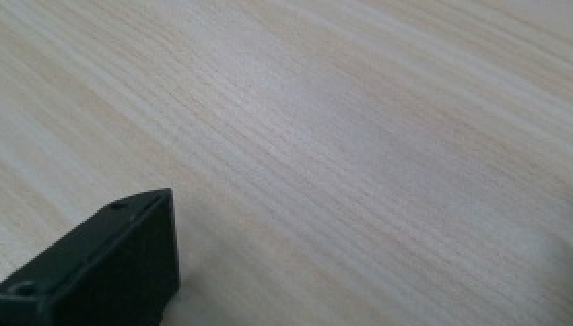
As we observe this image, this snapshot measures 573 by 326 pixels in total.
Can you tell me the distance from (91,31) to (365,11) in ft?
0.28

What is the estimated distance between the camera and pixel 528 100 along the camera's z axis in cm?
11.7

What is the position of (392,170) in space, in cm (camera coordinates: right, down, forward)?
(2.7, 0.2, 11.3)

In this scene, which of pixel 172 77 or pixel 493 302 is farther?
pixel 172 77

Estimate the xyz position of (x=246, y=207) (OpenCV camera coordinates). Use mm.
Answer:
(-10, 11, 113)

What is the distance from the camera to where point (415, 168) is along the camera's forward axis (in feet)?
0.37

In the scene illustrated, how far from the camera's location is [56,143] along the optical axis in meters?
0.13

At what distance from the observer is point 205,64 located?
135 mm

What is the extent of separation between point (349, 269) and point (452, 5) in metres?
0.09

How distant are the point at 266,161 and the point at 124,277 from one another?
0.05 meters

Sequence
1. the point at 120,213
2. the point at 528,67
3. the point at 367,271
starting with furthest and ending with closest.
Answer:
1. the point at 528,67
2. the point at 367,271
3. the point at 120,213

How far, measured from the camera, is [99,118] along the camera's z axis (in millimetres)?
130

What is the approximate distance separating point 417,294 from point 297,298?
0.03 m

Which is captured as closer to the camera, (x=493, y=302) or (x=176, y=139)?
(x=493, y=302)

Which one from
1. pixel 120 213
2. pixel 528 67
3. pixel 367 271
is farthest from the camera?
pixel 528 67

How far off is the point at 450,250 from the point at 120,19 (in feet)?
0.39

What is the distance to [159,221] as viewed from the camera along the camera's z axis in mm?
81

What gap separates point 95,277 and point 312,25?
0.10 metres

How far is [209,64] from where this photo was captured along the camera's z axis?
13.5 centimetres

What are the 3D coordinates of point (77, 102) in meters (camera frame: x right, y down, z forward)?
(-0.058, -0.017, 0.133)

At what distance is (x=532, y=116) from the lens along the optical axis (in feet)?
0.38

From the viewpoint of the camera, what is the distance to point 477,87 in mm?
121
